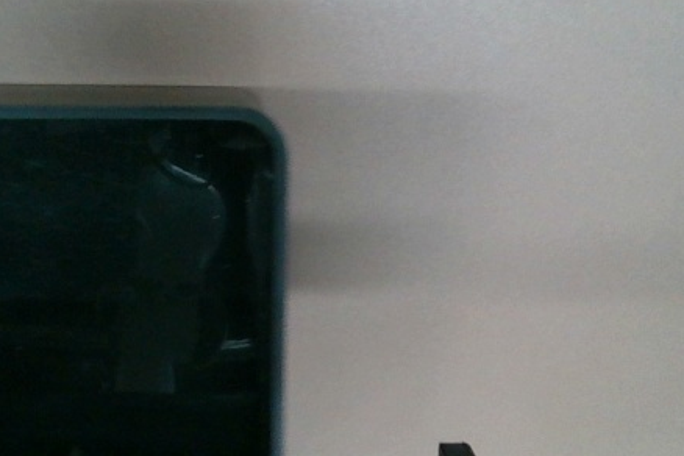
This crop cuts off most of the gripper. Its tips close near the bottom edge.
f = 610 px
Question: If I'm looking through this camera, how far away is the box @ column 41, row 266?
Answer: about 11.4 inches

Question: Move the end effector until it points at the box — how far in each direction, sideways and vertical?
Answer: left 4.5 inches, then up 1.1 inches

